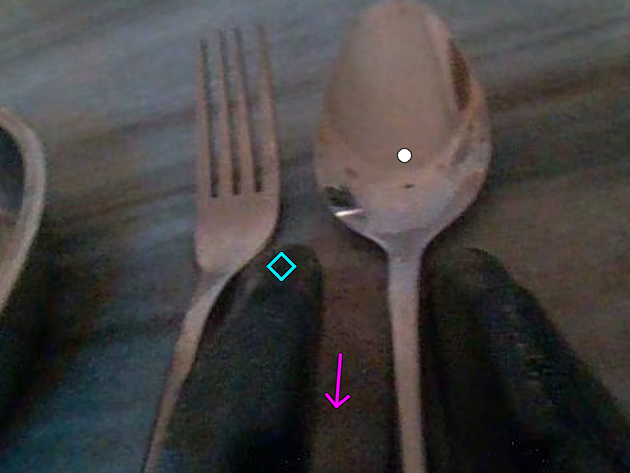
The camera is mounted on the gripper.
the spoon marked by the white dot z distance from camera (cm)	12.2
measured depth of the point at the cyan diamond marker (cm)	10.3
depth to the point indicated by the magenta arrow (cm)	9.2
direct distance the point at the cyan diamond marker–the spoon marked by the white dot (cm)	4.1
